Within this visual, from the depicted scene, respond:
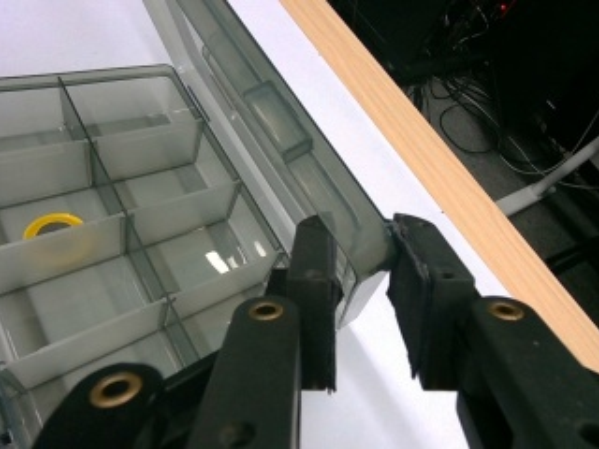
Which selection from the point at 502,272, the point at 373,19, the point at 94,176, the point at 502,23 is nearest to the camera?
the point at 94,176

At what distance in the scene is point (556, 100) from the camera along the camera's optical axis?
1549mm

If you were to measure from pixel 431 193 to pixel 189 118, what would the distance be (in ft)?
0.778

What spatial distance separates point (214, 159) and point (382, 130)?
0.200 m

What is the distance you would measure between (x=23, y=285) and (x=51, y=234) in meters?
0.041

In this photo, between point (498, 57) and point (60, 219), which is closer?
point (60, 219)

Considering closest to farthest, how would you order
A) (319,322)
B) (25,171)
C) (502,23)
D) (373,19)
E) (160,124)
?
(319,322) → (25,171) → (160,124) → (373,19) → (502,23)

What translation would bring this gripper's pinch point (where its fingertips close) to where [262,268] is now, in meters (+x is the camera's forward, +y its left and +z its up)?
(0.117, 0.037, -0.018)

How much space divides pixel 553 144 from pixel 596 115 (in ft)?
1.084

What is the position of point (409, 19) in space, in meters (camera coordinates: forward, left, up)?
(1.385, -0.383, 0.714)

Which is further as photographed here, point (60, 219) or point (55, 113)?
point (55, 113)

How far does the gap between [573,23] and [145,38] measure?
5.003 ft

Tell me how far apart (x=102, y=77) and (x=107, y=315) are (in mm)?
138

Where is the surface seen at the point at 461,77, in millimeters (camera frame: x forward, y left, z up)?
(1756, -722, 654)

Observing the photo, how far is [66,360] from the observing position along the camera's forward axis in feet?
0.598

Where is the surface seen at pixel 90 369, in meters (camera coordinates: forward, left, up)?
(0.199, 0.098, -0.069)

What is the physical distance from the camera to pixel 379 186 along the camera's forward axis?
333mm

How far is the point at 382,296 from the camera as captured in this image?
27.6cm

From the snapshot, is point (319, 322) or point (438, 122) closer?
point (319, 322)

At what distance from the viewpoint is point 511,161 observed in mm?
1575

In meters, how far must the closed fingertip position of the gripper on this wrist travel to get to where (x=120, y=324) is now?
0.124

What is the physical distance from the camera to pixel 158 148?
0.253 m

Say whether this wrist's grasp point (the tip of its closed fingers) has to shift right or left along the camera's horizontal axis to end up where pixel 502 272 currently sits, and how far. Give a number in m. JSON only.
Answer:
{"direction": "right", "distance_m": 0.169}

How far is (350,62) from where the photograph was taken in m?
0.452

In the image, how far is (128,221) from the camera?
0.204m

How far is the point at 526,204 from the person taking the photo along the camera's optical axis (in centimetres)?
143.0

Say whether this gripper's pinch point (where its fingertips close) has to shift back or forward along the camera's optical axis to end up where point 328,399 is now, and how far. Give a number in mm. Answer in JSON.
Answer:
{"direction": "forward", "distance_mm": 116}
